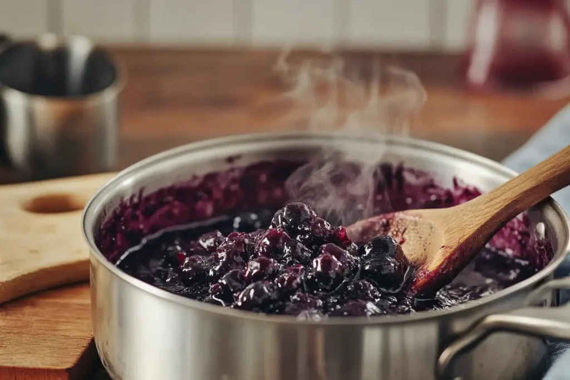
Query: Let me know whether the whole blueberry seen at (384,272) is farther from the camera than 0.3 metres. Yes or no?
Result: yes
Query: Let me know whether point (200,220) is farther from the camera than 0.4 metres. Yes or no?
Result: yes
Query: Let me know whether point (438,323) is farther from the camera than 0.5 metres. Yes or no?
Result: no
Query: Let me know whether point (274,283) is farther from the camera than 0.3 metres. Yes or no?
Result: yes
